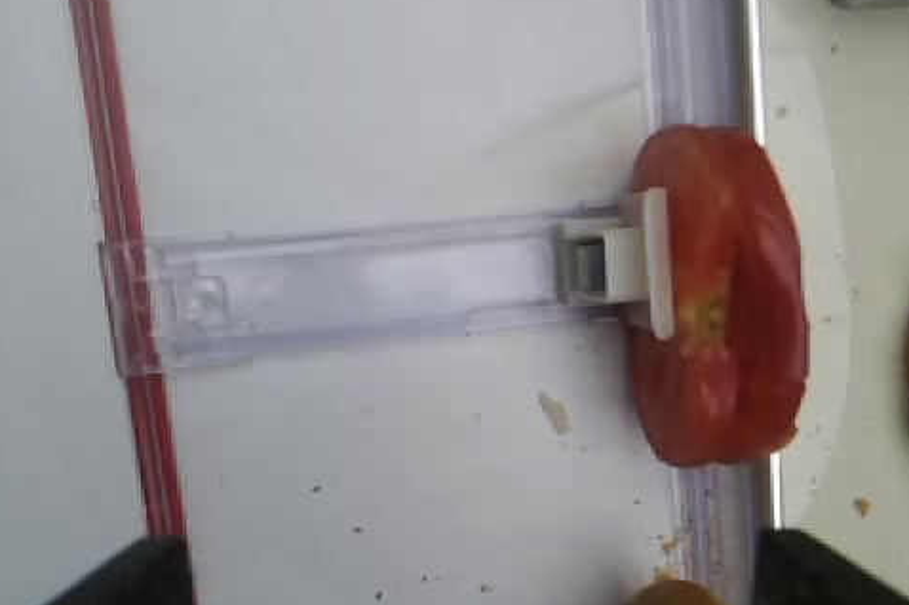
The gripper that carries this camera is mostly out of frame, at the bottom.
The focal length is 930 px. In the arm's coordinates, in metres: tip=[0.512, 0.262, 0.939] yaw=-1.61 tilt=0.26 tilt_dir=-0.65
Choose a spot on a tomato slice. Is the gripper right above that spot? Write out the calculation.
Tomato slice: pixel (721, 385)
Going straight down, the gripper lands at: (380, 388)
Error right in the image ≈ 0.085 m
Error up in the image ≈ 0.007 m
Image right, in the arm's axes = (cos(yaw), sin(yaw)) = (cos(-1.61), sin(-1.61)) = (-0.039, -0.999)
Image up, in the arm's axes = (-sin(yaw), cos(yaw)) = (0.999, -0.039)
Move = error right * image right + error up * image up = 0.085 * (-0.039, -0.999) + 0.007 * (0.999, -0.039) = (0.004, -0.085) m
Target = tip + move = (0.512, 0.262) + (0.004, -0.085) = (0.516, 0.177) m
Length of the move = sqrt(0.004^2 + (-0.085)^2) = 0.085 m
Lined up (within 0.02 m)? 0.085 >= 0.02, so no
